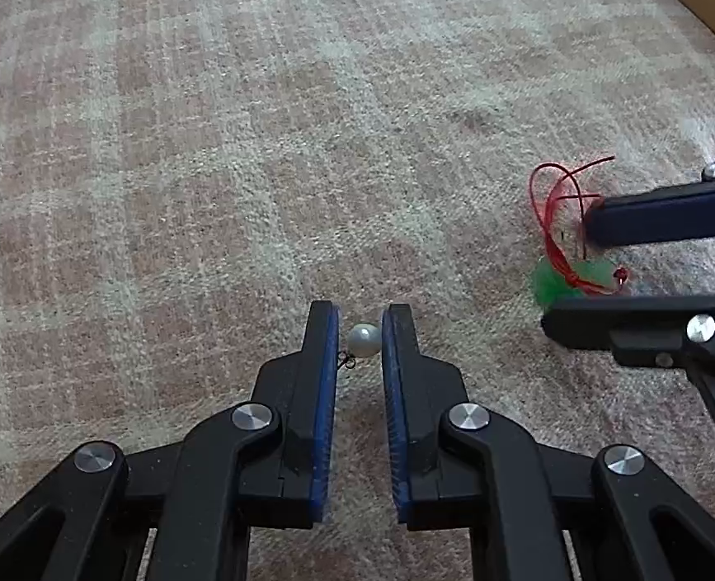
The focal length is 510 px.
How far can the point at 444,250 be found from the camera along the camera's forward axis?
0.15m

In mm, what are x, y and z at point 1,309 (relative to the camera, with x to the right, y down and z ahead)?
(-112, 12, 133)

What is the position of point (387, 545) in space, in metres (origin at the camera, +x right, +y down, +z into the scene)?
(0.008, 0.068, 0.122)

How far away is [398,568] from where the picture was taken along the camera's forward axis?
0.392 ft

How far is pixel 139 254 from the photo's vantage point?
14.5 centimetres

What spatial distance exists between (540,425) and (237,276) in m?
0.10

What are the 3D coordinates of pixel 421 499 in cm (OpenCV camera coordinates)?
(1.0, 3.3, 7.5)

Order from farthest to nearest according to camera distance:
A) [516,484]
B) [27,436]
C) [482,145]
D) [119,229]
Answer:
[482,145] → [119,229] → [27,436] → [516,484]

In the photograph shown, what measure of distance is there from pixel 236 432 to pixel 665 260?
152 millimetres

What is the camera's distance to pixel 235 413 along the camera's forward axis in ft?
0.28

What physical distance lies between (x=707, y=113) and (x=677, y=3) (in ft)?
0.32

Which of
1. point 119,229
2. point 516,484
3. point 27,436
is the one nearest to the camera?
point 516,484

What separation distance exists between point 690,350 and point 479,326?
6.2 centimetres

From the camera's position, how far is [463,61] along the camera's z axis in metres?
0.18

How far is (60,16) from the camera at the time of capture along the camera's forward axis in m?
0.18

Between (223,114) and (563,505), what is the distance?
0.16 m

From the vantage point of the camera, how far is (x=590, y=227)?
0.506ft

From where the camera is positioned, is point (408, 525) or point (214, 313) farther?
point (214, 313)

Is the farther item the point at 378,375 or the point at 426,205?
the point at 426,205

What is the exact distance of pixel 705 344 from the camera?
9.6 cm

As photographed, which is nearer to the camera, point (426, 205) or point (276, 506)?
point (276, 506)

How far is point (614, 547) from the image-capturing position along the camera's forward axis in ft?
0.20

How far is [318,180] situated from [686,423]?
0.474ft
